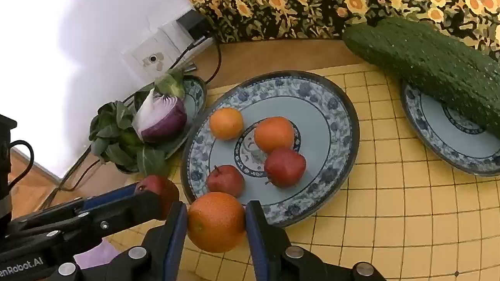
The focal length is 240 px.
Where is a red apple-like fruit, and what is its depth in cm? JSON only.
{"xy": [226, 179], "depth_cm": 19.2}
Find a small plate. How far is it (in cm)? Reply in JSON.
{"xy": [320, 113], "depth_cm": 20.6}
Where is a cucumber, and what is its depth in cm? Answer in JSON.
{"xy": [400, 43], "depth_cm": 14.3}
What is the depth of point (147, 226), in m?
0.25
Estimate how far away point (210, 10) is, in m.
0.36
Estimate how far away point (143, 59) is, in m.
0.41
